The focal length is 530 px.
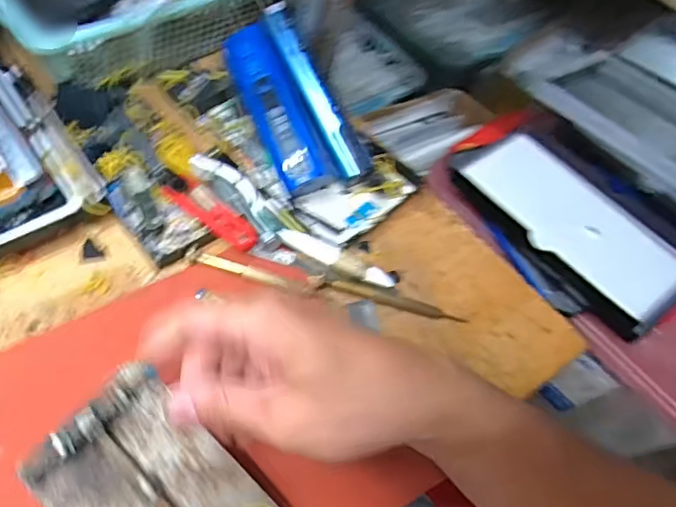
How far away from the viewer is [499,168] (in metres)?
0.492

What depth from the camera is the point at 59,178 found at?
0.349m

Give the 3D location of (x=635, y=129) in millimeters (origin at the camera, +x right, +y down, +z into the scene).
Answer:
(256, -108, 541)

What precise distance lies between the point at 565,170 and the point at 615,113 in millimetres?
96

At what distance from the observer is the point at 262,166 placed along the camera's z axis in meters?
0.431

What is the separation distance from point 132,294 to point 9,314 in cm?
8.3

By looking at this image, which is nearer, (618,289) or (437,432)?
(437,432)

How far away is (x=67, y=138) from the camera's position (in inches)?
14.68

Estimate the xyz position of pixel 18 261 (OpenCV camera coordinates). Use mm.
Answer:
(-225, 5, 339)

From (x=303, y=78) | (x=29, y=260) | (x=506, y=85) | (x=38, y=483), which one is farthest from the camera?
(x=506, y=85)

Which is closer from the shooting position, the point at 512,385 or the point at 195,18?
the point at 512,385

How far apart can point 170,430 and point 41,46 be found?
0.294 metres

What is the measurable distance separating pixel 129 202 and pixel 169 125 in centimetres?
8.2

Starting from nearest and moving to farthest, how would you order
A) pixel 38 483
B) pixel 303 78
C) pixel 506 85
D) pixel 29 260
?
pixel 38 483, pixel 29 260, pixel 303 78, pixel 506 85

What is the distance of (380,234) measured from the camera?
0.424 m

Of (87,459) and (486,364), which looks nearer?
(87,459)

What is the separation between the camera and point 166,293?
0.358 m

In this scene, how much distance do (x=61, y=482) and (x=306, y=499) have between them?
0.459ft

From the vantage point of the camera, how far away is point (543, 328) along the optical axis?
407mm

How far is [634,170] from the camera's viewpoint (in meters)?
0.474

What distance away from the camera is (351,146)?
421 millimetres

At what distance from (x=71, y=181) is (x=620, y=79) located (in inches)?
18.98

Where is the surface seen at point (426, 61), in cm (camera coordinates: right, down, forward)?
(10.1, -23.3, 70.0)
